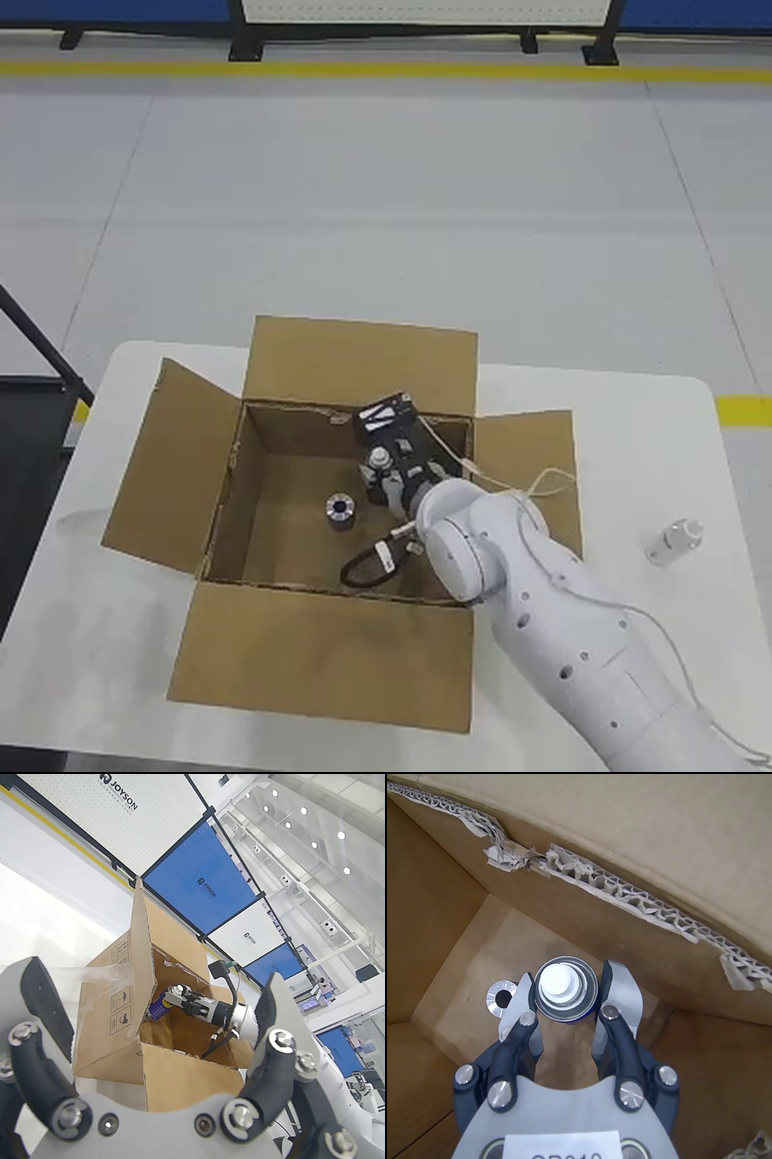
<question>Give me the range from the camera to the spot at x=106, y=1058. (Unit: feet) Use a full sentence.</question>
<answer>The spot at x=106, y=1058 sits 1.1 feet from the camera.</answer>
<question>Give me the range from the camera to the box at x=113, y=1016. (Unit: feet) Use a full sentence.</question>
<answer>The box at x=113, y=1016 sits 1.2 feet from the camera.</answer>
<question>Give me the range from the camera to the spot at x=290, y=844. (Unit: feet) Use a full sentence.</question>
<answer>The spot at x=290, y=844 sits 21.4 feet from the camera.</answer>
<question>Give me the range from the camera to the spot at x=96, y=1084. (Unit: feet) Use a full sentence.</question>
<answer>The spot at x=96, y=1084 sits 1.3 feet from the camera.</answer>
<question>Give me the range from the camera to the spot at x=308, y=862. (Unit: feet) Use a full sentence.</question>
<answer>The spot at x=308, y=862 sits 21.3 feet from the camera.</answer>
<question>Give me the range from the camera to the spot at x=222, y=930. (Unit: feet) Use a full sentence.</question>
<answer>The spot at x=222, y=930 sits 12.4 feet from the camera.</answer>
